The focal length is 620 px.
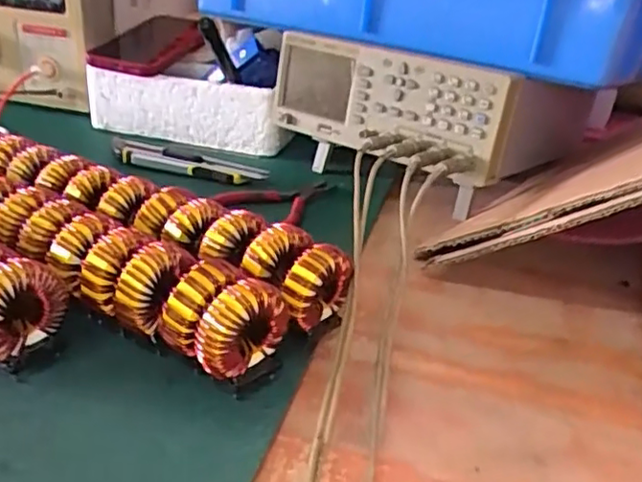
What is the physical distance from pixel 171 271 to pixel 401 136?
226 mm

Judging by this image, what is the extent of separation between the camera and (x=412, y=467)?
0.286 metres

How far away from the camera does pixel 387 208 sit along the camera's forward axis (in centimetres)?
52.7

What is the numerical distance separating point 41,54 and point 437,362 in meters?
0.513

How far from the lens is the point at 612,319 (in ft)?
1.342

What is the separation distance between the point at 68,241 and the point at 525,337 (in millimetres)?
277

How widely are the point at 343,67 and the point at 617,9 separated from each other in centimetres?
19.8

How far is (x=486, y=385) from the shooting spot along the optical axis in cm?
34.2

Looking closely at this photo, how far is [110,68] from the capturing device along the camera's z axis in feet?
1.914

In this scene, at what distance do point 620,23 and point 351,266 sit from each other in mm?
251

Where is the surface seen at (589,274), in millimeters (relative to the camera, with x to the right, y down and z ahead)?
(200, 25, 459)

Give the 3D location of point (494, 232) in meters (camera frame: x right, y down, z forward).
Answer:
(0.115, -0.006, 0.407)

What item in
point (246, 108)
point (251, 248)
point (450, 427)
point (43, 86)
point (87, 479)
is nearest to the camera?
point (87, 479)

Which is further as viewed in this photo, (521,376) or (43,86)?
(43,86)

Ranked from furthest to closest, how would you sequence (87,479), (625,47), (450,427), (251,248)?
(625,47)
(251,248)
(450,427)
(87,479)

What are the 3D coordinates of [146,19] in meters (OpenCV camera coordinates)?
(-0.190, -0.240, 0.669)

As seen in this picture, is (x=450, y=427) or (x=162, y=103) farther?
(x=162, y=103)

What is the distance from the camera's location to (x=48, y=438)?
0.921 ft

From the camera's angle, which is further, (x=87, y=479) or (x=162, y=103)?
(x=162, y=103)

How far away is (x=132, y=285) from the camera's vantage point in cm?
32.0

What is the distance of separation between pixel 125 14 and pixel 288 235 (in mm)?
460

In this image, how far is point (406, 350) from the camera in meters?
0.362

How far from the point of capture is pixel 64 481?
262mm
